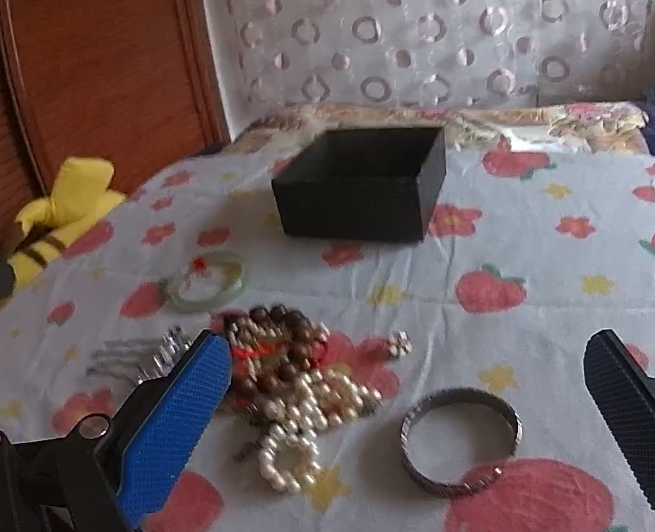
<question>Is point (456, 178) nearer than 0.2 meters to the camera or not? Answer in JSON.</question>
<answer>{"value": false}</answer>
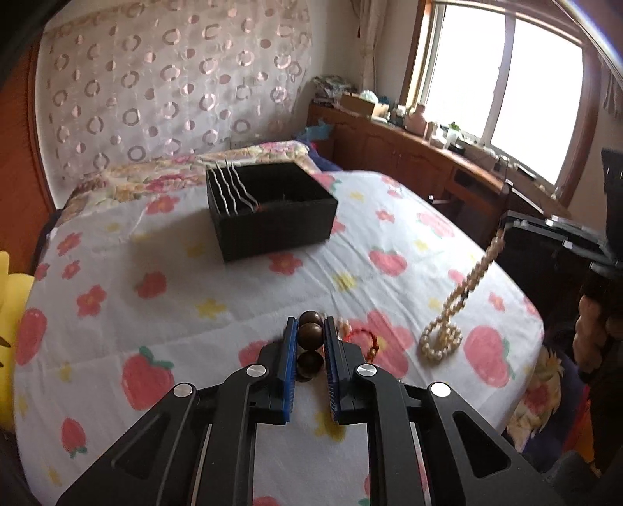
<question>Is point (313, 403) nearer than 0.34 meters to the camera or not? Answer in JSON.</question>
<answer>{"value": true}</answer>
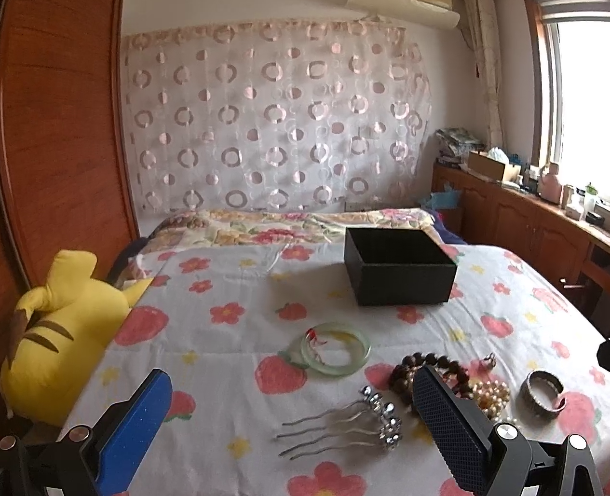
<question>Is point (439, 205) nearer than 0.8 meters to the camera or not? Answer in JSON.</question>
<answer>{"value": false}</answer>
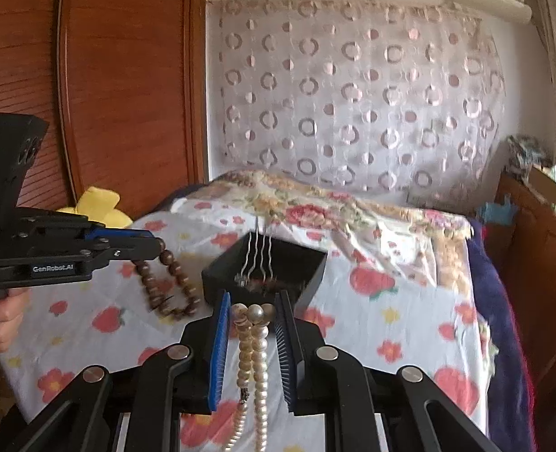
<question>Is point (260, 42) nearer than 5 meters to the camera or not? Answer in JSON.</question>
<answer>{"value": true}</answer>
